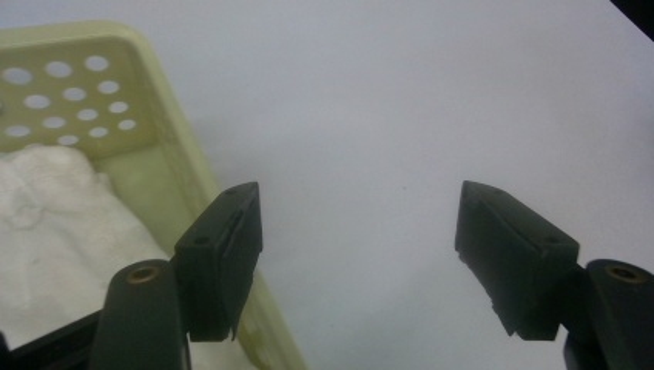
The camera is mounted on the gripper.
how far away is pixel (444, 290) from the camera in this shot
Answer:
23.1 centimetres
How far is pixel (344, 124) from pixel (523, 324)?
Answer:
21.3 centimetres
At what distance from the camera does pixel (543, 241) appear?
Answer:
6.9 centimetres
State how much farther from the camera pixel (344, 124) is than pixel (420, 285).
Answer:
4.1 centimetres
